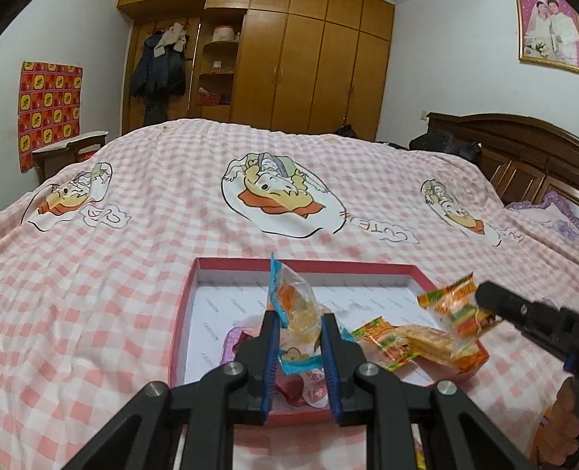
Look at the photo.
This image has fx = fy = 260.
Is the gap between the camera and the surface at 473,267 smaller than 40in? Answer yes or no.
Yes.
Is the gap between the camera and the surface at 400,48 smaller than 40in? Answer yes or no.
No.
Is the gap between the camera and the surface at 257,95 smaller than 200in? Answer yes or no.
Yes.
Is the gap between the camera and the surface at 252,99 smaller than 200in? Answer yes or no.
Yes.
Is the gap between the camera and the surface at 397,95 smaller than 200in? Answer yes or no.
Yes.
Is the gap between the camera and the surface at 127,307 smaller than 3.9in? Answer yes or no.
No.
